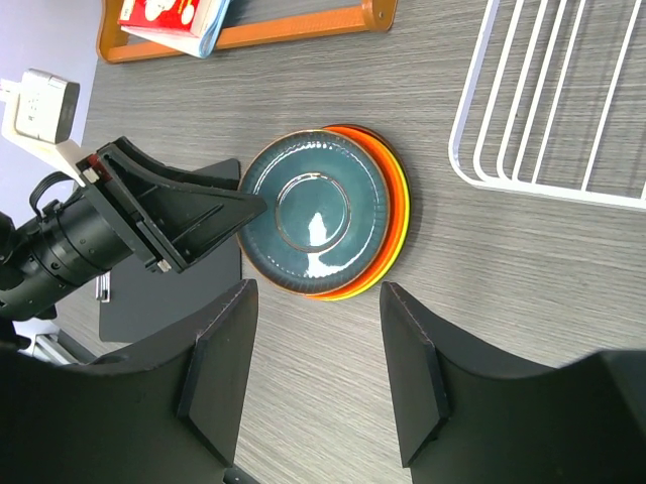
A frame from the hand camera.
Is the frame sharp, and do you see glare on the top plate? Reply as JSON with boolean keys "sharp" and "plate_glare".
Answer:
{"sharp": true, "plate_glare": true}
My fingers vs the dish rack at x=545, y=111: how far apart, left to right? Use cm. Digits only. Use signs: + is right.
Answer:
16.1
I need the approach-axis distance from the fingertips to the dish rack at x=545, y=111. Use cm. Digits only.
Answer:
17.1
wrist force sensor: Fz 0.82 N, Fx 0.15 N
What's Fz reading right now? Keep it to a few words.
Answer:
0.82 N
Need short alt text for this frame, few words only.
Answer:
Robot gripper above stacked colorful plates
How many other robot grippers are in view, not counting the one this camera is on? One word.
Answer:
One
